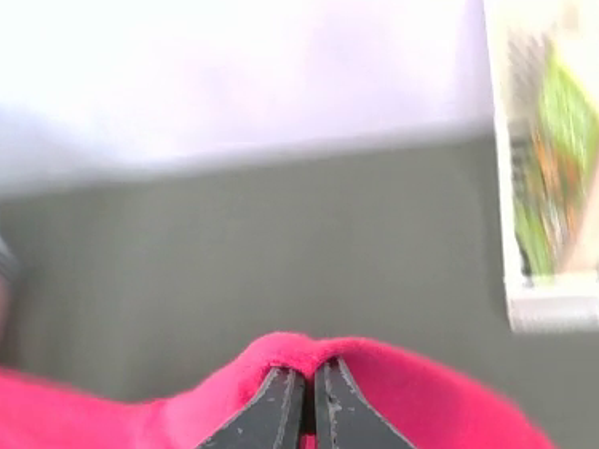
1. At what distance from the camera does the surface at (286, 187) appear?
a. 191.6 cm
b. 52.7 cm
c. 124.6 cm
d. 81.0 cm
d
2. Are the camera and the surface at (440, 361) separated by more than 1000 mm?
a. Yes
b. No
b
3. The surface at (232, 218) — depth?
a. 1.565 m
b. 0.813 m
b
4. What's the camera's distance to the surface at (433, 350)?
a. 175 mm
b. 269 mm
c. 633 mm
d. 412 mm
c
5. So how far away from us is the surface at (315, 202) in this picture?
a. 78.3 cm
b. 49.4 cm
a
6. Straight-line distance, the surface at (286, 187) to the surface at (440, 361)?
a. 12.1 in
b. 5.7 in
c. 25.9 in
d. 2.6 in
a
